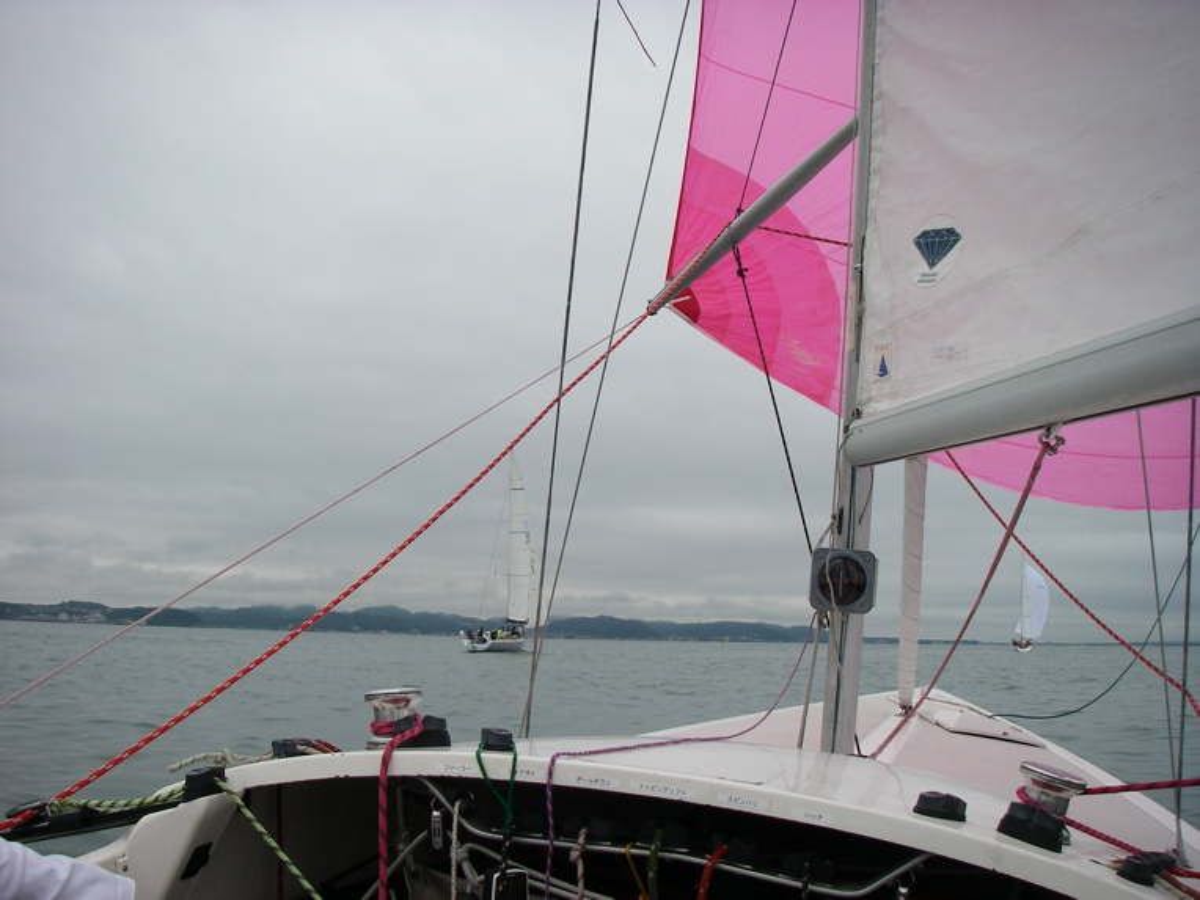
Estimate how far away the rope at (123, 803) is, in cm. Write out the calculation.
Edges: (50, 811), (182, 794)
Real size ≈ 21.0 cm
Size in pixels = √((182 - 50)² + (811 - 794)²) = 133 px
Focal length ≈ 1320 px
Depth = focal length · real size / size in pixels = 1320 · 21.0 / 133 = 208.4 cm
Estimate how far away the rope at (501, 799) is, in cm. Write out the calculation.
Edges: (512, 744), (507, 834)
Real size ≈ 14.5 cm
Size in pixels = √((512 - 507)² + (834 - 744)²) = 90 px
Depth = focal length · real size / size in pixels = 1320 · 14.5 / 90 = 212.7 cm
